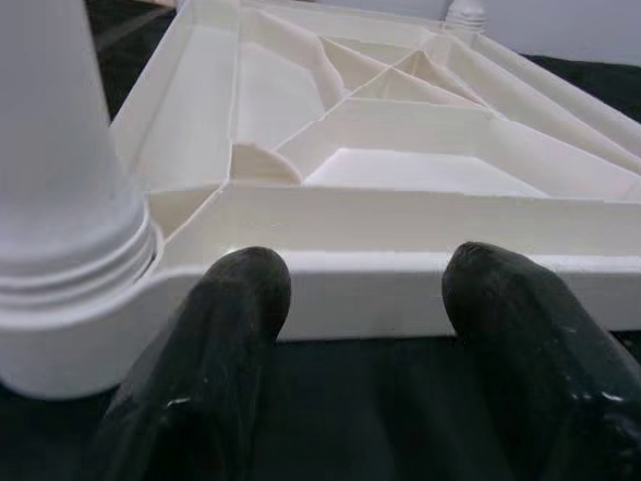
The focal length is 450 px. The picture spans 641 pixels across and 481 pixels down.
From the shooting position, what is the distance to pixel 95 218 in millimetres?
104

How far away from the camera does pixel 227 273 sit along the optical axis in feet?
0.266

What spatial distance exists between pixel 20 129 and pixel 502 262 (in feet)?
0.308

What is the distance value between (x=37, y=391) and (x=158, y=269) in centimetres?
4.6

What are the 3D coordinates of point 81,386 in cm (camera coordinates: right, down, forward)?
(-6.4, 3.9, 11.9)

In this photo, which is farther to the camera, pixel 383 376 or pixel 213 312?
pixel 383 376

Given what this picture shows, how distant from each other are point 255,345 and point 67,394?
7.7 centimetres

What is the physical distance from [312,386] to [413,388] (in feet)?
0.110

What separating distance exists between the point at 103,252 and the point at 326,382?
78 mm

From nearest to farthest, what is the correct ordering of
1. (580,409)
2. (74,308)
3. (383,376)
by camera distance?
(580,409), (74,308), (383,376)

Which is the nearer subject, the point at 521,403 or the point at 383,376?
the point at 521,403

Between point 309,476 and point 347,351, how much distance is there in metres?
0.044

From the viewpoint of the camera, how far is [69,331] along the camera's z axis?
106mm

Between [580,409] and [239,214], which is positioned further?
[239,214]

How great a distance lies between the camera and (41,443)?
0.112m

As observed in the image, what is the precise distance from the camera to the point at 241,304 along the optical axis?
7.3 centimetres

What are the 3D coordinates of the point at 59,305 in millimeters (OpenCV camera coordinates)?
(-61, 15, 105)

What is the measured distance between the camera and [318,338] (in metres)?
0.153

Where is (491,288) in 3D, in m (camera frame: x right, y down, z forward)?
(0.030, 0.008, 0.078)

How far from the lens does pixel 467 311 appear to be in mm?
87

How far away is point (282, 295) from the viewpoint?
0.310 ft

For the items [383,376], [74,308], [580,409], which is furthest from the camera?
[383,376]

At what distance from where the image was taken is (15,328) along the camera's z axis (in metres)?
0.103
